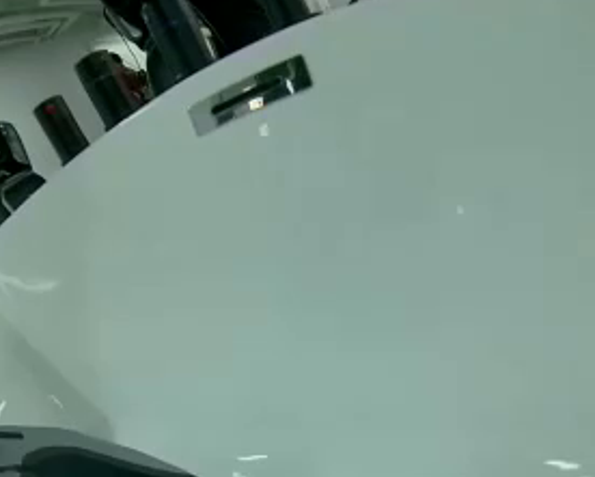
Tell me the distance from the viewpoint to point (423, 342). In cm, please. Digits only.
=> 29.8
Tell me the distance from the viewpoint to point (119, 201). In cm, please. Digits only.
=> 34.4
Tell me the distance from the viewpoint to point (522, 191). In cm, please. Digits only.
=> 23.6
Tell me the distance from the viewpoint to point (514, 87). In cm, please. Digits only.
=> 21.9
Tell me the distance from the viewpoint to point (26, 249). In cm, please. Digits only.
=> 41.8
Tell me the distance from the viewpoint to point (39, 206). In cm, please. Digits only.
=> 38.3
